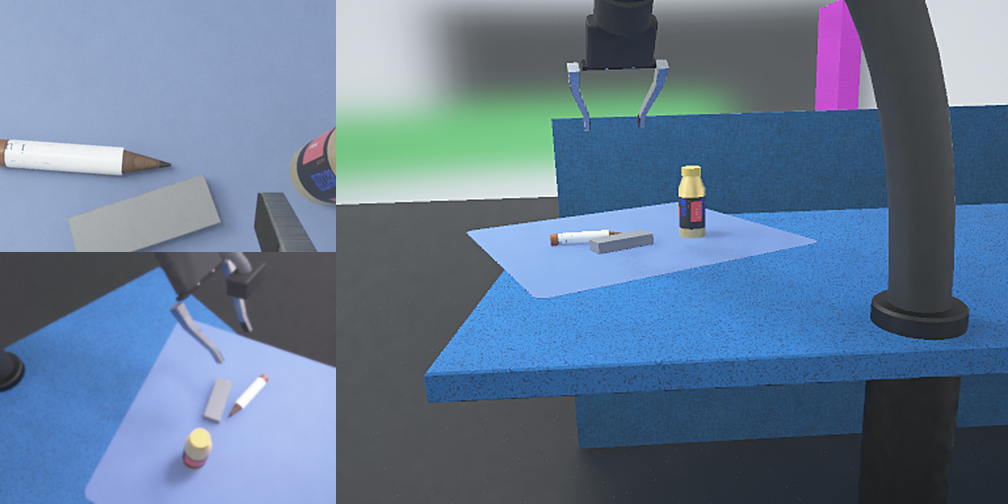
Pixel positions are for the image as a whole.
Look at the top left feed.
Euclidean distance the marker @ <68, 157> to the block @ <143, 220> = 6 centimetres
the marker @ <68, 157> depth value = 28 centimetres
the block @ <143, 220> depth estimate = 27 centimetres
the spot at pixel <320, 1> depth from viewpoint = 34 centimetres
range to the spot at pixel <313, 40> = 33 centimetres
camera-to-spot at pixel <36, 54> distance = 32 centimetres
the spot at pixel <189, 145> distance to camera = 30 centimetres
